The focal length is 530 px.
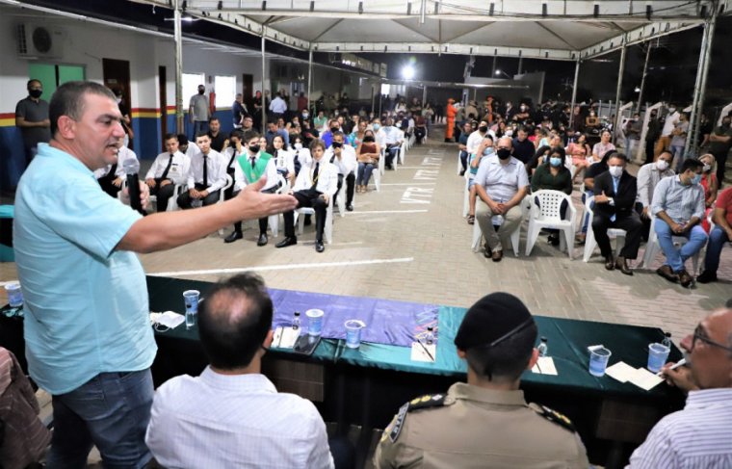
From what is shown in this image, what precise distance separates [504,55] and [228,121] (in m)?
8.95

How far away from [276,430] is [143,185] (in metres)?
1.70

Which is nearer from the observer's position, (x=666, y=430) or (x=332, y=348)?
(x=666, y=430)

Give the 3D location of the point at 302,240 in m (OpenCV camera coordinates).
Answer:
(-0.83, 0.08, 6.97)

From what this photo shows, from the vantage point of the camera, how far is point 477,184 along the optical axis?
6.52 meters

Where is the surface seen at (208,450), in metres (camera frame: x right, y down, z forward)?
(-0.42, 0.58, 1.42)

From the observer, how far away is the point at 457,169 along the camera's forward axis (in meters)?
13.4

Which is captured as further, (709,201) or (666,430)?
(709,201)

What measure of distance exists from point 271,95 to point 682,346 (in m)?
19.8

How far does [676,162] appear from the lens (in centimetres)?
1377

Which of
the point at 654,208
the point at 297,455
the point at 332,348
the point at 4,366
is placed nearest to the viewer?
the point at 297,455

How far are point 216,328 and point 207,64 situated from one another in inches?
601

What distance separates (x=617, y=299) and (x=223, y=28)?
9.97m

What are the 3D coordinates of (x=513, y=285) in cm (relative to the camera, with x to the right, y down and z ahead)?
(155, 54, 557)

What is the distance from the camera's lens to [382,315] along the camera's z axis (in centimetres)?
312

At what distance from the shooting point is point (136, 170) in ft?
12.1

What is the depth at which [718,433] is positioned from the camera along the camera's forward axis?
61.8 inches

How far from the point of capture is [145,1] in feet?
22.1

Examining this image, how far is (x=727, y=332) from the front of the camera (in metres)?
1.71

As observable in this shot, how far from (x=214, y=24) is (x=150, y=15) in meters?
2.57

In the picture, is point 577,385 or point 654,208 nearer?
point 577,385

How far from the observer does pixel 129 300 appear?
184 cm

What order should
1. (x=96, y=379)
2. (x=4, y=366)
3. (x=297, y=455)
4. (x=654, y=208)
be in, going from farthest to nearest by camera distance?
(x=654, y=208) → (x=4, y=366) → (x=96, y=379) → (x=297, y=455)
